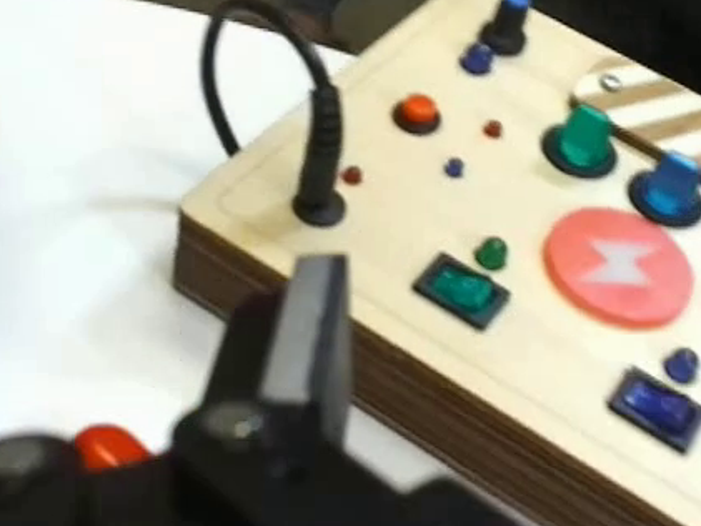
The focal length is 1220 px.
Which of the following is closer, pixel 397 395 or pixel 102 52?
pixel 397 395

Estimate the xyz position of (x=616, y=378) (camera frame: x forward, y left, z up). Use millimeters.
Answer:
(299, -66, -28)

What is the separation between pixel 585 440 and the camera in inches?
11.27

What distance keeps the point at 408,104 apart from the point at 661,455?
12.1 cm

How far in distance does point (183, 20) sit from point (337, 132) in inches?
5.06

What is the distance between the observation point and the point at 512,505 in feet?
0.995

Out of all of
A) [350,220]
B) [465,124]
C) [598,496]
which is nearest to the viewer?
[598,496]

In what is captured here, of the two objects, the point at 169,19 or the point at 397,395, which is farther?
the point at 169,19

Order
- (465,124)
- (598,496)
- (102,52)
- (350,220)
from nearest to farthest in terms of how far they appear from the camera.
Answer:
(598,496) < (350,220) < (465,124) < (102,52)

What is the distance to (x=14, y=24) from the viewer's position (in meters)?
0.396

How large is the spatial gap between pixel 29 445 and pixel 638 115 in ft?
0.919

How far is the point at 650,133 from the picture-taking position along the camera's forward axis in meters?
0.355

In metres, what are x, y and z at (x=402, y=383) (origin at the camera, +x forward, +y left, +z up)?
(0.303, -0.013, -0.029)

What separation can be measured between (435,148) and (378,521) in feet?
0.826

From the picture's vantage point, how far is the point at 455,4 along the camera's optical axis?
38.8cm

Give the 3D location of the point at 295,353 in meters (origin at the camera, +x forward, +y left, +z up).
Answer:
(0.132, 0.006, -0.010)

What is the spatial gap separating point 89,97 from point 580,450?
7.49 inches

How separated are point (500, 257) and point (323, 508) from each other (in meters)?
0.216

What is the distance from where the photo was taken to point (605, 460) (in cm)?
28.4

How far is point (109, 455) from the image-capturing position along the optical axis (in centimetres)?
29.0

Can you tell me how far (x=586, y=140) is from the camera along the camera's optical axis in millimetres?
345

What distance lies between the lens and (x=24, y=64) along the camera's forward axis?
0.385 meters

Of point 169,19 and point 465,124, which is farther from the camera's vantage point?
point 169,19
